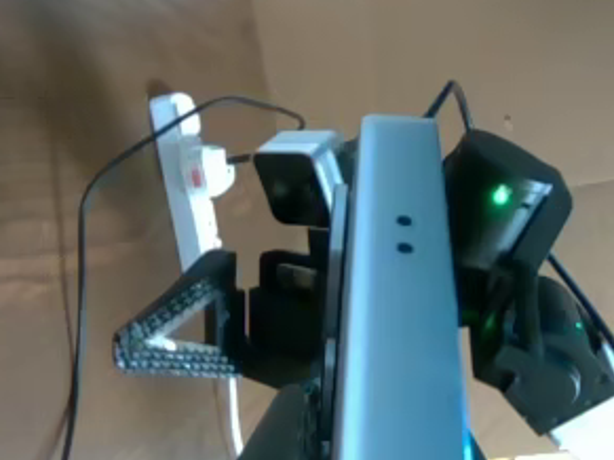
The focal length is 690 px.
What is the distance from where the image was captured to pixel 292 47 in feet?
3.60

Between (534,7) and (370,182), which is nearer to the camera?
(370,182)

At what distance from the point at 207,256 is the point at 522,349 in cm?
17.5

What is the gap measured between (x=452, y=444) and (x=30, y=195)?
46.4 centimetres

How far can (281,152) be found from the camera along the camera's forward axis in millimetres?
315

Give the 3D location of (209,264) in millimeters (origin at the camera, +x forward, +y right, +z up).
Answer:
(345, -47, -17)

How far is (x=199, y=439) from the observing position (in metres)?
0.69

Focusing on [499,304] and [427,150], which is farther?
[499,304]

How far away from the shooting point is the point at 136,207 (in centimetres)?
63.0

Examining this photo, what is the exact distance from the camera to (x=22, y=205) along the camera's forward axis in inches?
18.78

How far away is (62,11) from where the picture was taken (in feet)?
1.84

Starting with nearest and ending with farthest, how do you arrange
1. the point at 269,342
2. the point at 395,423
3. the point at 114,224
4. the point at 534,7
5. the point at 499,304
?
the point at 395,423, the point at 269,342, the point at 499,304, the point at 114,224, the point at 534,7

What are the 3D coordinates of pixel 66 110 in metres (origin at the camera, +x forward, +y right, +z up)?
(0.546, -0.189, 0.095)

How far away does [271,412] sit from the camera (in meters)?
0.09

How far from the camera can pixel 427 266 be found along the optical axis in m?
0.10

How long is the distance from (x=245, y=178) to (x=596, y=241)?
0.53m

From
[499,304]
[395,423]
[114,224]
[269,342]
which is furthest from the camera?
[114,224]

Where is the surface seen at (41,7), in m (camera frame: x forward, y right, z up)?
(0.530, -0.205, 0.172)

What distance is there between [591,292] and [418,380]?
3.413ft

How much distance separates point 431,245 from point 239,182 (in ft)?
2.73

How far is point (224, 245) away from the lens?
836 mm

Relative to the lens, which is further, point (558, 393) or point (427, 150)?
point (558, 393)

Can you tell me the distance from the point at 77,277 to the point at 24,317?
0.07 metres
